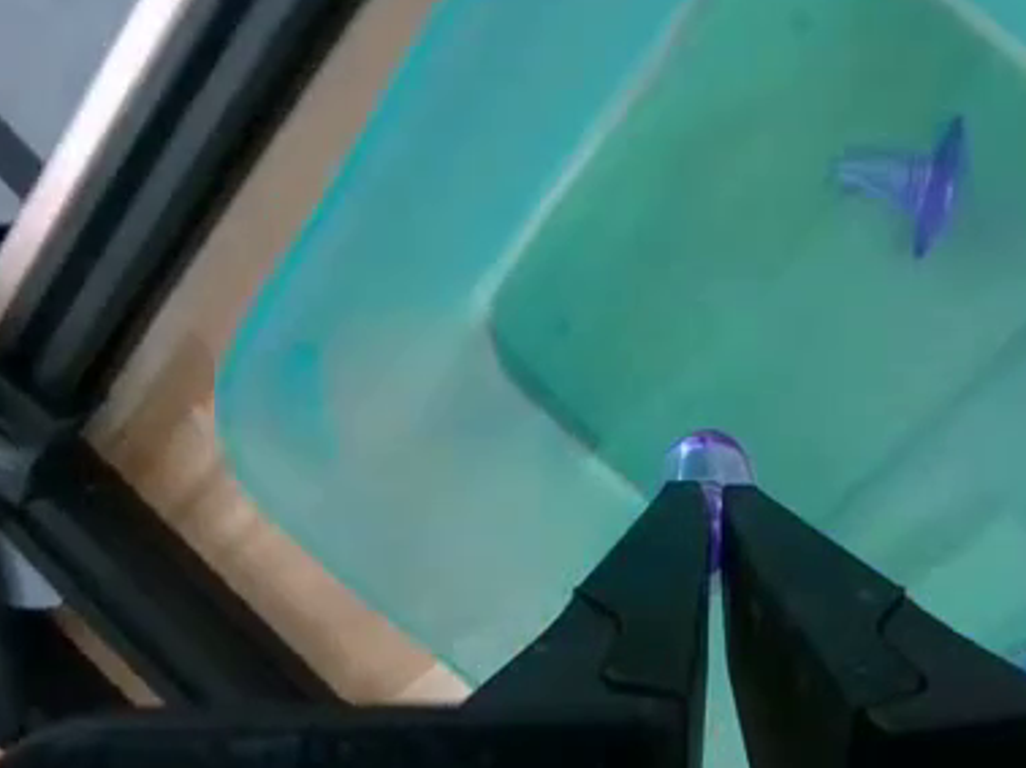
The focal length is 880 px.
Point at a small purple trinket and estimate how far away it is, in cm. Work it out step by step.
Location: (913, 180)
Endpoints: (890, 198), (962, 121)
Apparent size = √((962 − 890)² + (198 − 121)²) = 105 px
Real size ≈ 1.7 cm
Distance from the camera = focal length × real size / apparent size = 880 × 1.7 / 105 = 14.2 cm
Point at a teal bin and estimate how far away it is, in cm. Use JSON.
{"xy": [587, 278], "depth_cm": 17.4}
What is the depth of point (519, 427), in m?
0.185
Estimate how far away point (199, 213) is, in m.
0.185
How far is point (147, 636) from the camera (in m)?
0.203
